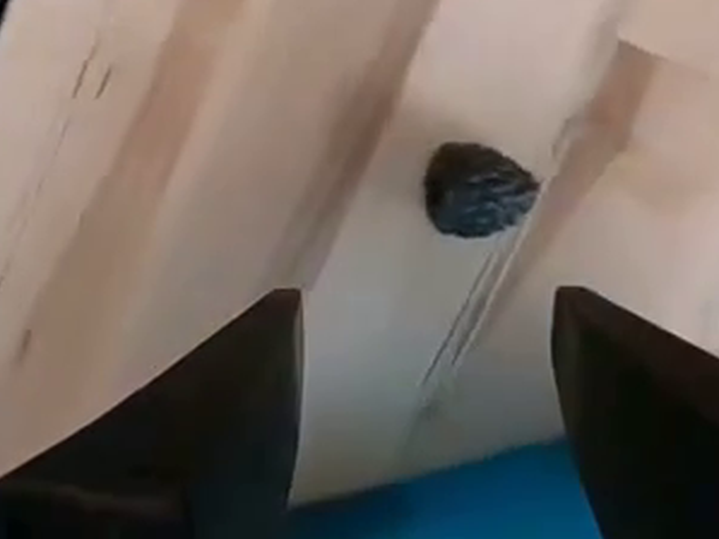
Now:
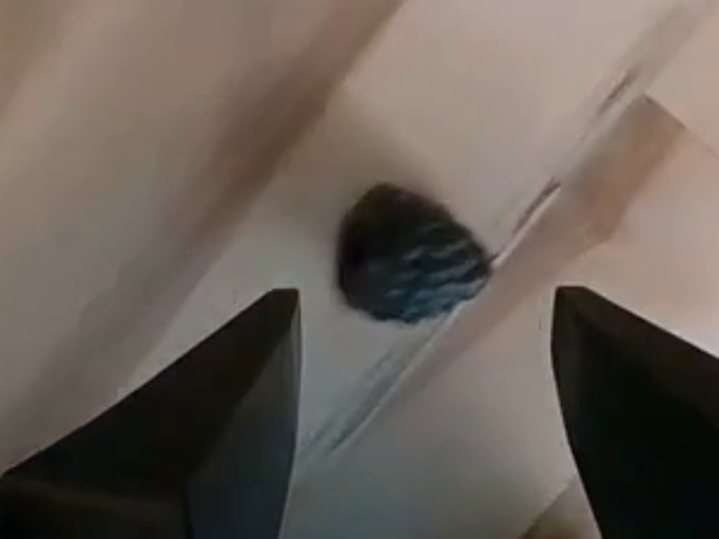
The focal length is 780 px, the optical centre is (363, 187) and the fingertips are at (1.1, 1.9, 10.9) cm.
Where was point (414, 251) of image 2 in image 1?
[475, 178]
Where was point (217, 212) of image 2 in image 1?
[339, 186]
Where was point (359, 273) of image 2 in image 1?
[442, 206]
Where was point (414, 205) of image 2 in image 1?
[472, 148]
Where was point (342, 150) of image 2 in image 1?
[415, 124]
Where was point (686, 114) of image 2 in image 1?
[658, 47]
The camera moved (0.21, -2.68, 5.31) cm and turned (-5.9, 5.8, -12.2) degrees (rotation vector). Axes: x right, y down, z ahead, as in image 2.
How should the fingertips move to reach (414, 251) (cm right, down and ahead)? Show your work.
Same point in image 1: (475, 178)
Lens distortion: small
Without the rotation = (475, 178) rotated by (5.9, -5.8, 12.2) degrees = (404, 114)
Shift in y = 114 - 251 = -137 px
Pixels from centre = 114 - 187 = -73 px
Depth = (focal length × move down - pixels from centre × move ahead) / shift = (780 × (-2.68) - (-73) × 5.31) / (-137) = (-2090.4 - (-387.63)) / (-137) = -1702.77 / (-137) = 12.4 cm
Right of the camera = (x - centre x) × depth / focal length = (414 - 363) × 12.4 / 780 = 0.8 cm
Down from the camera = (y - centre y) × depth / focal length = (251 - 187) × 12.4 / 780 = 1.0 cm
From the fingertips = (right, down, depth) - fingertips = (0.8, 1.0, 12.4) - (1.1, 1.9, 10.9) = (-0.3, -0.9, 1.5) cm
Is that point where the fingertips would close? no
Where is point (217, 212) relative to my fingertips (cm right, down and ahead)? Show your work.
Same point in image 1: (339, 186)
Lens distortion: small
Without the rotation = (339, 186) rotated by (5.9, -5.8, 12.2) degrees = (269, 92)
Shift in y = 92 - 212 = -120 px
Pixels from centre = 92 - 187 = -95 px
Depth = (focal length × move down - pixels from centre × move ahead) / shift = (780 × (-2.68) - (-95) × 5.31) / (-120) = (-2090.4 - (-504.45)) / (-120) = -1585.95 / (-120) = 13.2 cm
Right of the camera = (x - centre x) × depth / focal length = (217 - 363) × 13.2 / 780 = -2.5 cm
Down from the camera = (y - centre y) × depth / focal length = (212 - 187) × 13.2 / 780 = 0.4 cm
From the fingertips = (right, down, depth) - fingertips = (-2.5, 0.4, 13.2) - (1.1, 1.9, 10.9) = (-3.6, -1.5, 2.3) cm
Is that point where the fingertips would close? no
